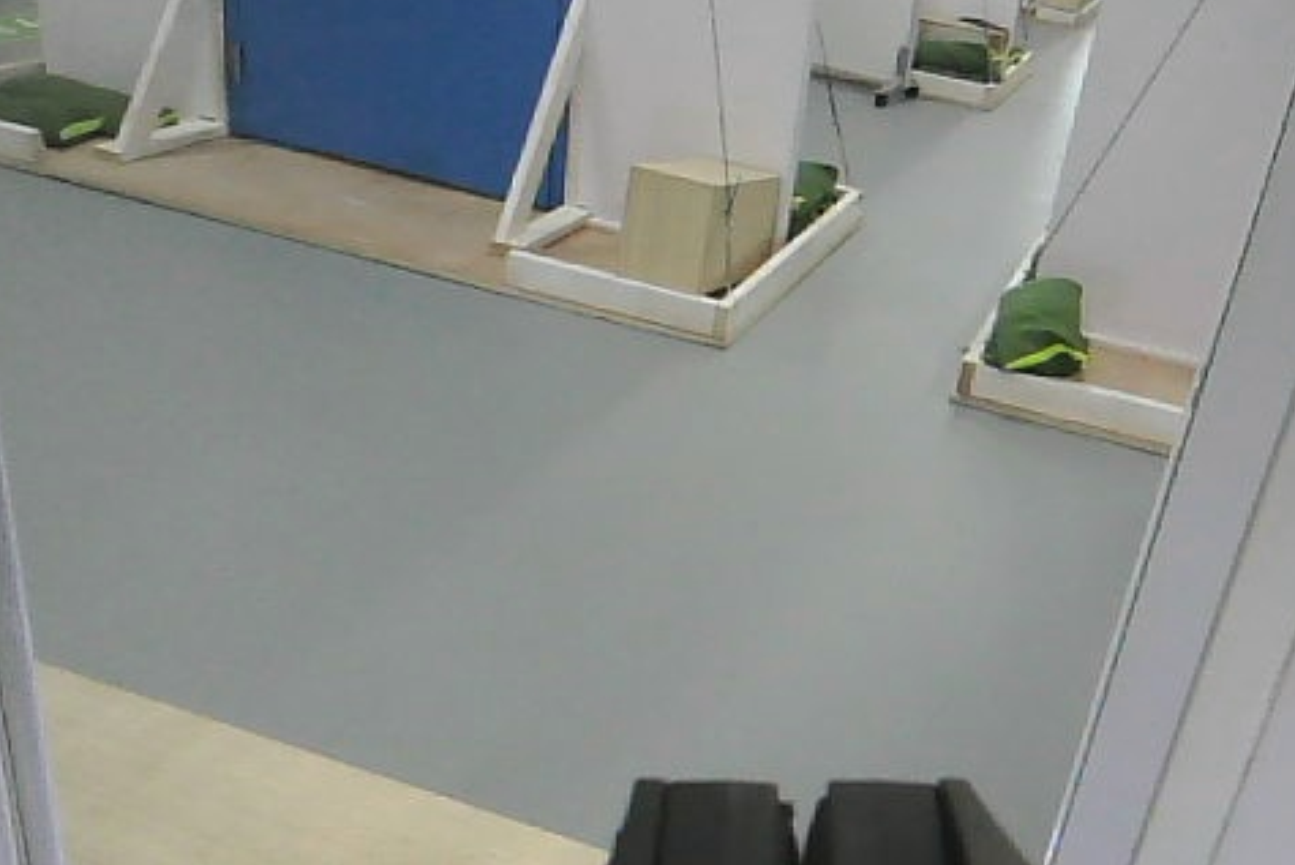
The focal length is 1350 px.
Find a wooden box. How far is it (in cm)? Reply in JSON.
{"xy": [682, 238], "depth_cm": 288.7}
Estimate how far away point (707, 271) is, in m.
2.920
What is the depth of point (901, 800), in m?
0.106
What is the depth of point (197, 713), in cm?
163.8
